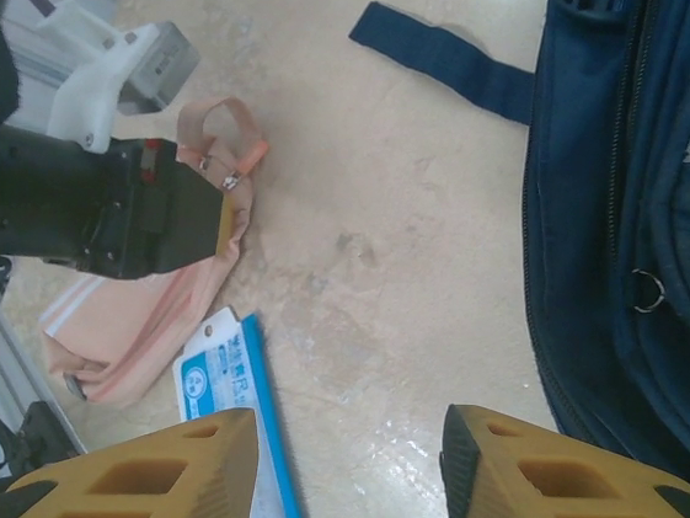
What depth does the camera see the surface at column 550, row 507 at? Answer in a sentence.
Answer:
The distance from the camera to the surface at column 550, row 507 is 0.059 m.
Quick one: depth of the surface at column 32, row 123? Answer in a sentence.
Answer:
In this image, the depth of the surface at column 32, row 123 is roughly 0.491 m.
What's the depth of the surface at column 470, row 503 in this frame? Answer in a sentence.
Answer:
The camera sees the surface at column 470, row 503 at a depth of 0.075 m.
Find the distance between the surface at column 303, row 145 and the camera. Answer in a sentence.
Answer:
The range from the camera to the surface at column 303, row 145 is 0.302 m.
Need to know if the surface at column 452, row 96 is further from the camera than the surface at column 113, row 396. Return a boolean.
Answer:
False
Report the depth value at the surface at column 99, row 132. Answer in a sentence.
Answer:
Relative to the camera, the surface at column 99, row 132 sits at a depth of 0.218 m.
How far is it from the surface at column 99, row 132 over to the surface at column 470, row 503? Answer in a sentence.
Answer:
Measured in 3D, the distance from the surface at column 99, row 132 to the surface at column 470, row 503 is 0.217 m.
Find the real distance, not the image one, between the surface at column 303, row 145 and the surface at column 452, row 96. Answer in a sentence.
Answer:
Going straight from the surface at column 303, row 145 to the surface at column 452, row 96 covers 0.099 m.
